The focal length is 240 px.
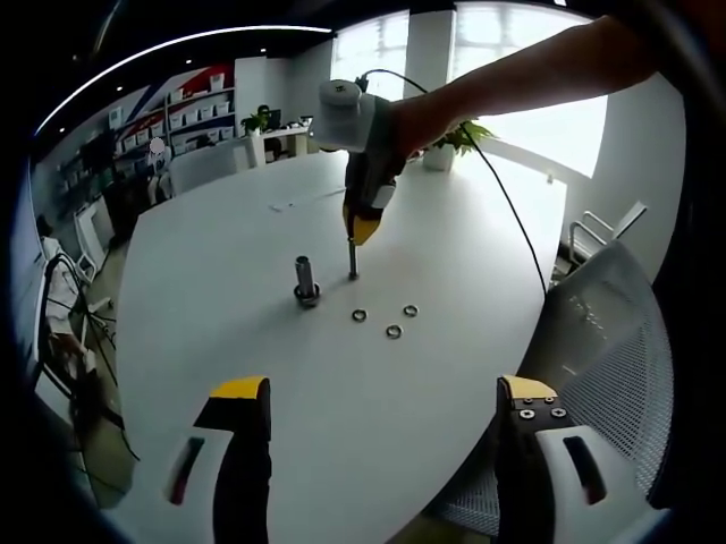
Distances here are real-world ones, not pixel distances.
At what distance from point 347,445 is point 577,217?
8.802ft

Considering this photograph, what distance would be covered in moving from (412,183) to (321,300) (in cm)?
59.5

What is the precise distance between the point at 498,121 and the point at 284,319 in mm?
2757

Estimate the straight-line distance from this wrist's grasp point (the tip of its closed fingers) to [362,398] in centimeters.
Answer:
11.8

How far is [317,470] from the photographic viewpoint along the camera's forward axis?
0.505 feet

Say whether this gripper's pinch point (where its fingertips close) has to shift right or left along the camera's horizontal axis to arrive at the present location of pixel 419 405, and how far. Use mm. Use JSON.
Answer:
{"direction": "right", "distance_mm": 39}

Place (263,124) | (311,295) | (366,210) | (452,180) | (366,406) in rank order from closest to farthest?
(366,406) < (366,210) < (311,295) < (452,180) < (263,124)

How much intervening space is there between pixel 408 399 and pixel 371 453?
2.67 inches

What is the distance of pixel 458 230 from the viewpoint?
0.503m

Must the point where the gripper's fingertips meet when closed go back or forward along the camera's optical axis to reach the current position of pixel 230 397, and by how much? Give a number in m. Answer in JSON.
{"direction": "back", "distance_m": 0.035}

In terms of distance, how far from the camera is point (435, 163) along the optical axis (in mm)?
902

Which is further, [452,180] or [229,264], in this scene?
[452,180]

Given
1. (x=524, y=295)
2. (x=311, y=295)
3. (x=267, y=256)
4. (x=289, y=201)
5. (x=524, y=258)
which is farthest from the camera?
(x=289, y=201)

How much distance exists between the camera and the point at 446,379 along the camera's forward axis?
9.24 inches

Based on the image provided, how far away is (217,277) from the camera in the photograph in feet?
1.122

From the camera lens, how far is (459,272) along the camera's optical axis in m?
0.381

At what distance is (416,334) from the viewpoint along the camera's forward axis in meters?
0.280

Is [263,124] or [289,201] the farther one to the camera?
[263,124]

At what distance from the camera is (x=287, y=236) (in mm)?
447

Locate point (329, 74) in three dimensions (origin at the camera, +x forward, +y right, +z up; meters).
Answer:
(3.039, -0.814, 3.566)

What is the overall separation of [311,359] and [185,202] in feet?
2.708

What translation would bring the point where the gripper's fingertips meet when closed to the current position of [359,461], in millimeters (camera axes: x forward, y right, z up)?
(49, -18, -104)

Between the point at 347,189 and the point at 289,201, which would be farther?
the point at 289,201

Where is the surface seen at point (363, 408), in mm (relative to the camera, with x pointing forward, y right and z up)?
(207, -12, -127)

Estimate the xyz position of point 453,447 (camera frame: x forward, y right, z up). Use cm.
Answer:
(17.5, 7.2, -15.9)

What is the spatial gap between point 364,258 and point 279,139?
3.465 metres

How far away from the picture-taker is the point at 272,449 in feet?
0.535
